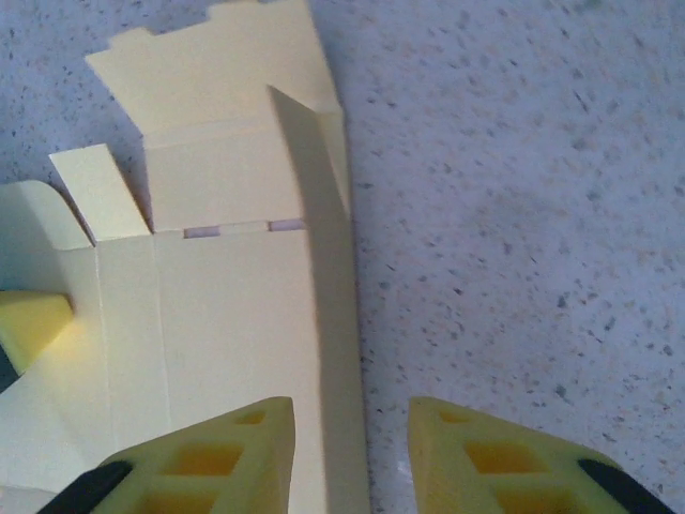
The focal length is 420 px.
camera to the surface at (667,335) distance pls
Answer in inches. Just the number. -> 5.3
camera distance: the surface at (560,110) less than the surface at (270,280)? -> yes
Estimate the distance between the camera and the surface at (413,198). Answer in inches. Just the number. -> 6.2
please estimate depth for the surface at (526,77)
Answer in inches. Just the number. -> 5.6
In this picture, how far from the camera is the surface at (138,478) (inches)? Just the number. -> 2.4
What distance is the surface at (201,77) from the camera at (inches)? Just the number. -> 6.6
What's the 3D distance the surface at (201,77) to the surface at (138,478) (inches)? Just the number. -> 6.0
